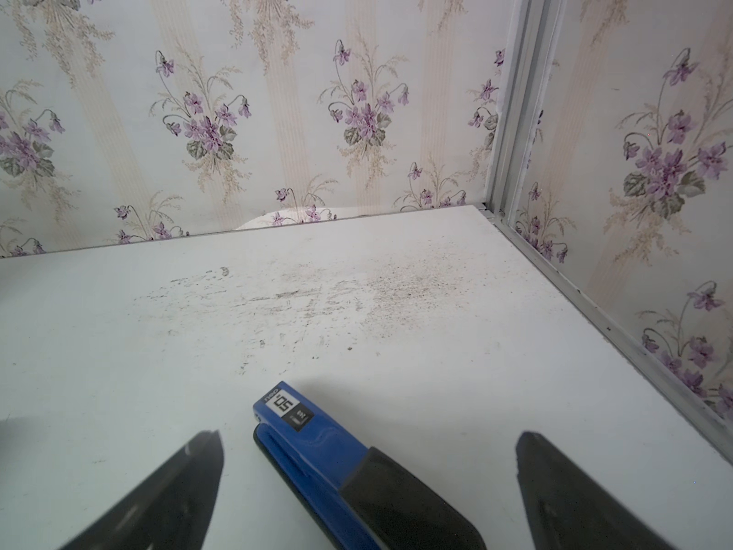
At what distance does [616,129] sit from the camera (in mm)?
344

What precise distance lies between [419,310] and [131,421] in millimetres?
248

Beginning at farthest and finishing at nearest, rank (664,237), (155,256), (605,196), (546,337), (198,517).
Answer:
1. (155,256)
2. (605,196)
3. (664,237)
4. (546,337)
5. (198,517)

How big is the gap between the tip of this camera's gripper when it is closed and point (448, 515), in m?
0.062

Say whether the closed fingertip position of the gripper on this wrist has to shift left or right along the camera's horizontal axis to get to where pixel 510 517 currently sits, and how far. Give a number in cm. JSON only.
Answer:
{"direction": "right", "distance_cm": 8.1}

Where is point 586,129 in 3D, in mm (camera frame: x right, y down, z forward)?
(267, -166, 382)

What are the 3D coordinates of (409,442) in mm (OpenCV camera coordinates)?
(28, 102, 204)

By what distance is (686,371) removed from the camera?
300mm

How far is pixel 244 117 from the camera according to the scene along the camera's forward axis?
43.3 cm

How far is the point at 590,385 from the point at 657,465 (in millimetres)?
54

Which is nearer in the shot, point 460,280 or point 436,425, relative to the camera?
point 436,425

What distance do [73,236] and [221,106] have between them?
1.020 feet

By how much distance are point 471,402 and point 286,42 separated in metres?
0.442

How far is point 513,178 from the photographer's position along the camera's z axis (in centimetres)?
51.0

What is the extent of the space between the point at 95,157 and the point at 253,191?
21.6 centimetres

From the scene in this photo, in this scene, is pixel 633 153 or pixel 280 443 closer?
pixel 280 443

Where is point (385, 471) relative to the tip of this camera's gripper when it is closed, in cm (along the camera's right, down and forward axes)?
(1.1, 3.4, 4.7)

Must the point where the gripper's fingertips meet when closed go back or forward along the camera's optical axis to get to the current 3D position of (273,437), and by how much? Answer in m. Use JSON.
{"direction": "forward", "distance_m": 0.084}

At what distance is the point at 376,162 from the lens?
0.491 metres

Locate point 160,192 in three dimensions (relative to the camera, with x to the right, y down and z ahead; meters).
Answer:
(-0.316, -0.118, 0.462)

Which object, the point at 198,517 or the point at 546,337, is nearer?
the point at 198,517

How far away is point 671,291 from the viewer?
1.007 feet

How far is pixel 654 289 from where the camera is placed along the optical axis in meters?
0.322

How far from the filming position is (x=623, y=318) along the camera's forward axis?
0.359m

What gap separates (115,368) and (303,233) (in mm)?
254

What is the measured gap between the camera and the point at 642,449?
0.655ft

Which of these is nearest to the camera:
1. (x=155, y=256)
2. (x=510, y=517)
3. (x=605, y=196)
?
(x=510, y=517)
